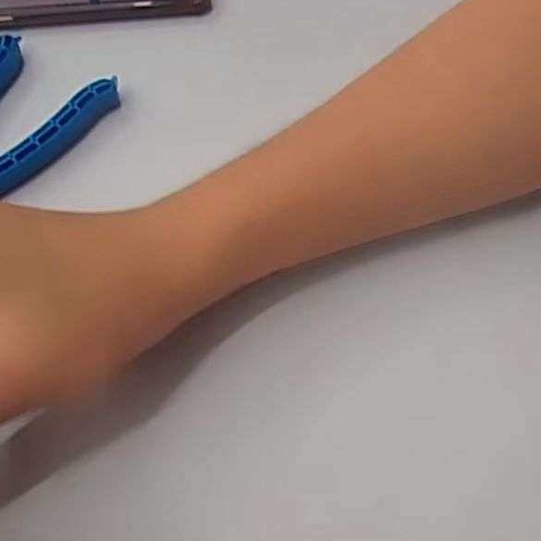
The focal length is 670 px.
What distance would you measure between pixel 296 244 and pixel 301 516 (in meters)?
0.10

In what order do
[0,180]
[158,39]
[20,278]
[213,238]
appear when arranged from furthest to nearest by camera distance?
[158,39] > [0,180] > [213,238] > [20,278]

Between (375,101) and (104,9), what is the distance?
0.578ft

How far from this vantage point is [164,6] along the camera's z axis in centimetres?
35.1

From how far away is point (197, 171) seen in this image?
1.132ft

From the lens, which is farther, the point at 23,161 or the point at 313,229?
the point at 23,161

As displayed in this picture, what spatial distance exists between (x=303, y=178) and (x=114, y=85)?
5.09 inches

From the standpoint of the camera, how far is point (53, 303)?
211 millimetres

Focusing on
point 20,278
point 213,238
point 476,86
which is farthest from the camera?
point 476,86

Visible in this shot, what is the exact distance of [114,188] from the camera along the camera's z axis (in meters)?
0.33

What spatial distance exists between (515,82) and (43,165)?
0.693ft

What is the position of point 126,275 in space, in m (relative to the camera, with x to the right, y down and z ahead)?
(-0.049, 0.001, 0.225)

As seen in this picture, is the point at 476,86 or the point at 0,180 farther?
the point at 0,180

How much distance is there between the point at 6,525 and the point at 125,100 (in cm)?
19.9

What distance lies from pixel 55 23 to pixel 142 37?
48 millimetres

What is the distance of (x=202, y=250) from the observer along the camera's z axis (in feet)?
0.79

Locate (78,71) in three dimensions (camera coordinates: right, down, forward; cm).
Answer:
(-10.2, -10.6, 34.5)

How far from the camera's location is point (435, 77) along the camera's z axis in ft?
0.87

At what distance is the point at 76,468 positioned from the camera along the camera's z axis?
0.858 ft

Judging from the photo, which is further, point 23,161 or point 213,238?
point 23,161

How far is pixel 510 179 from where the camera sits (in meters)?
0.28

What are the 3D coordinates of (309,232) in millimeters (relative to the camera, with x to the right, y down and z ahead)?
(15, -15, 260)

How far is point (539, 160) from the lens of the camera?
0.28m
